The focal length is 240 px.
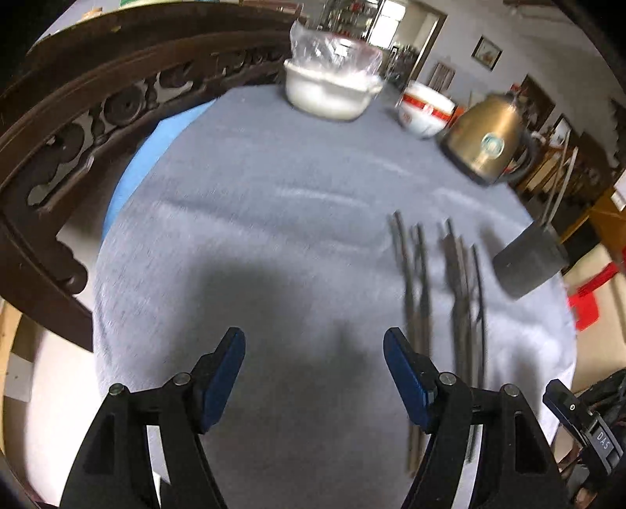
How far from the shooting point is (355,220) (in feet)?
0.766

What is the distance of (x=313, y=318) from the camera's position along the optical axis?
17.1 cm

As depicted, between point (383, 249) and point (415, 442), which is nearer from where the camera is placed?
point (415, 442)

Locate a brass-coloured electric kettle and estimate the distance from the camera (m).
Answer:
(489, 137), 0.328 m

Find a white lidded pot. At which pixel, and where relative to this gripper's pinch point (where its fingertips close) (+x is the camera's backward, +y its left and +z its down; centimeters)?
(329, 94), offset (-18.3, -2.8, -31.5)

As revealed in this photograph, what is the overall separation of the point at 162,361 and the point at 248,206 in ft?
0.488

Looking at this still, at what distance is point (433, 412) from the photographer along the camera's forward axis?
0.205ft

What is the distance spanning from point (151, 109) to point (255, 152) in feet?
0.631

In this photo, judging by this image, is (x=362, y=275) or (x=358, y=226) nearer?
(x=362, y=275)

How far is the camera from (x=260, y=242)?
192 mm

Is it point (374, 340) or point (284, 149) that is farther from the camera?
point (284, 149)

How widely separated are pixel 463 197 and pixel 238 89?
0.468 m

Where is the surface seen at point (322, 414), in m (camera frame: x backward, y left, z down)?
(-0.138, -0.007, 0.096)

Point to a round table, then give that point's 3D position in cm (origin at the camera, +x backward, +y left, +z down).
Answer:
(274, 219), at (-20.8, 3.3, -4.3)

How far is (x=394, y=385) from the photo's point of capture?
15.9cm

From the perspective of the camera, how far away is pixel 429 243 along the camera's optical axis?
247 mm

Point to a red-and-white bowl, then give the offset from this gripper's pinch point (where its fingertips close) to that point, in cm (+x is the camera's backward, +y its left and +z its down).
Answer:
(427,110), offset (-23.7, -23.3, -35.5)

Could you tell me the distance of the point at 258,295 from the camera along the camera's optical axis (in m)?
0.170

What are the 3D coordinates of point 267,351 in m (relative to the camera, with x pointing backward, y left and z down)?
(-0.151, 0.030, 0.055)

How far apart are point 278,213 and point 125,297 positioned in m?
0.150

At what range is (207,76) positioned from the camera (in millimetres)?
303
